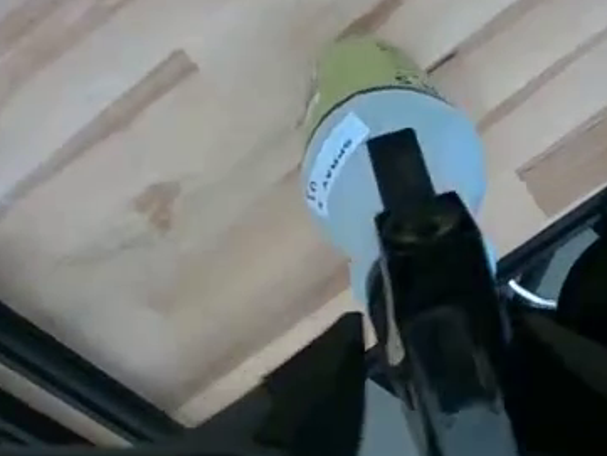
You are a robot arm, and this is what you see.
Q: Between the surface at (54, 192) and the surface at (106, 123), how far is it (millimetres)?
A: 56 mm.
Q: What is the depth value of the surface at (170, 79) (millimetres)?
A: 321 mm.
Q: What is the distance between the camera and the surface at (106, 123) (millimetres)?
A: 333 mm.
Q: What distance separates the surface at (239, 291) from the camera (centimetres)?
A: 38.2 cm.
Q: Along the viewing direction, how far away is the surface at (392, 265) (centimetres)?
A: 8.7 cm.
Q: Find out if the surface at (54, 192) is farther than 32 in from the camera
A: No.
